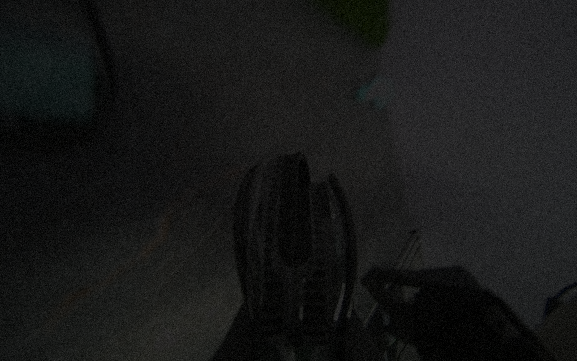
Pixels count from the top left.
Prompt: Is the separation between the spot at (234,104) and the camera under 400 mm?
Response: Yes

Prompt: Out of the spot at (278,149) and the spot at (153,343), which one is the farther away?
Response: The spot at (278,149)

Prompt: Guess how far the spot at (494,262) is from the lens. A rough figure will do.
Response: Approx. 532 mm

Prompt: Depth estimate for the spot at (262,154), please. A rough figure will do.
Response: Approx. 248 mm

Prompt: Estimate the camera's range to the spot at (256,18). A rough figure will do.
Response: Approx. 265 mm

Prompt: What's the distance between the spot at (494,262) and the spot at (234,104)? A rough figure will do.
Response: Approx. 730 mm

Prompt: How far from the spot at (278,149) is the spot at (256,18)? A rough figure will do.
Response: Approx. 162 mm

